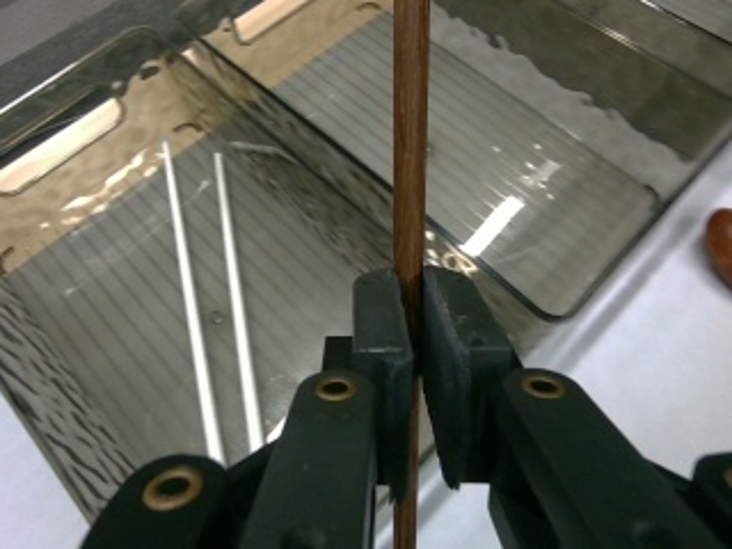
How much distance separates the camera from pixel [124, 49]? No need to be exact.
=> About 266 mm
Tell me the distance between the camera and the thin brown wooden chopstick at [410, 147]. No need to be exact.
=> About 85 mm
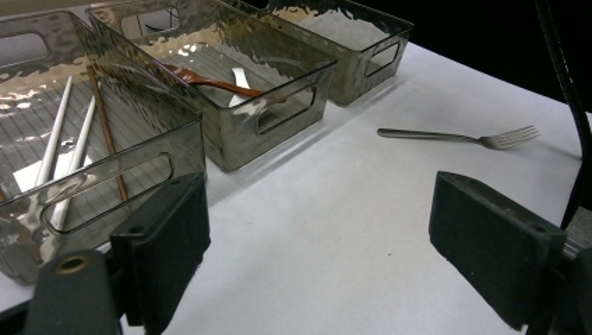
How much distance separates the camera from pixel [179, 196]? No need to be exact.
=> About 81 mm
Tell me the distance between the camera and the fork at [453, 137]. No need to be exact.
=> About 376 mm
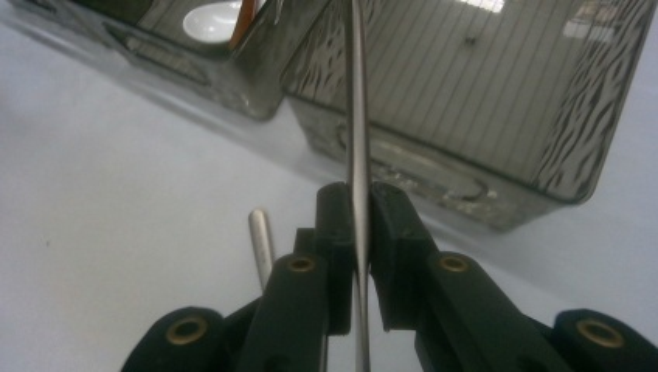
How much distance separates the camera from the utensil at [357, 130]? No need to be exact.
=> About 89 mm
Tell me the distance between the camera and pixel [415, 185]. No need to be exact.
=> About 211 mm
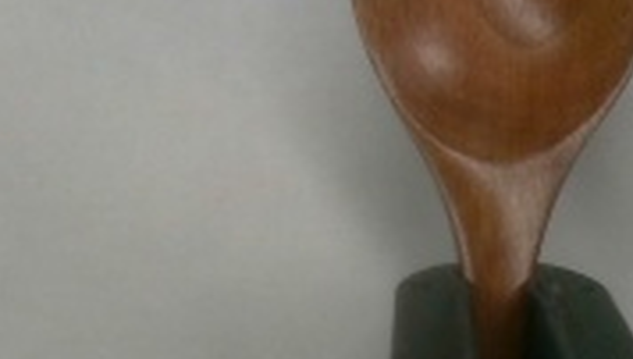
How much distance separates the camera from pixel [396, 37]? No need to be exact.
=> About 85 mm
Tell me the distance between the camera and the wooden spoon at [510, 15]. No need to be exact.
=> About 83 mm
